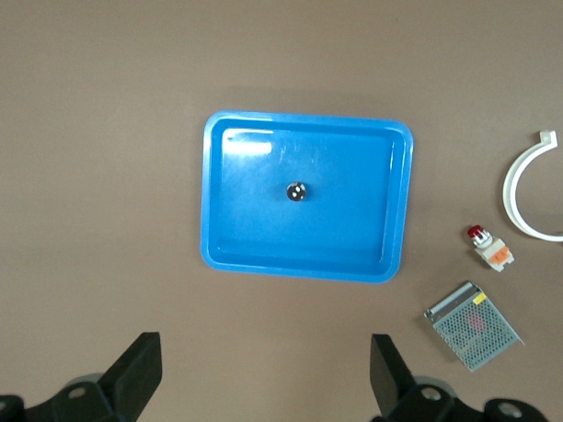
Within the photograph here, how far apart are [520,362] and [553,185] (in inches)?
12.46

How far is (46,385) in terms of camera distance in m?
0.69

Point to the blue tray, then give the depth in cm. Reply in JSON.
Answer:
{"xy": [231, 243], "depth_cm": 62.4}

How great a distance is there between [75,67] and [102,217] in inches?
10.09

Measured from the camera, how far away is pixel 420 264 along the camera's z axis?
60.7cm

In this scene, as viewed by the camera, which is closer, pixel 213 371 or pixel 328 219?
pixel 328 219

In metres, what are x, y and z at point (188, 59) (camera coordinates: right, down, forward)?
(-0.154, -0.250, 0.592)

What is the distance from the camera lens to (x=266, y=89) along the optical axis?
0.59 meters

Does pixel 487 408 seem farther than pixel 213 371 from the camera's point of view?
No

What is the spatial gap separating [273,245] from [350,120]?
0.24m

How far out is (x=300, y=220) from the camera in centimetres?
61.1

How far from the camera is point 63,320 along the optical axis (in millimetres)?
667

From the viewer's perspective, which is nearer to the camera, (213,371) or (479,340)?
(479,340)

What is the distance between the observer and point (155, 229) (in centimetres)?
63.2

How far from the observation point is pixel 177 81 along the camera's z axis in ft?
1.96

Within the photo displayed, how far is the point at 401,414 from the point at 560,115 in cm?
66.1

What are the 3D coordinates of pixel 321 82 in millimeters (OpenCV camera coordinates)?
(65, -209, 582)

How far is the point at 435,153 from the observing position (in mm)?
582
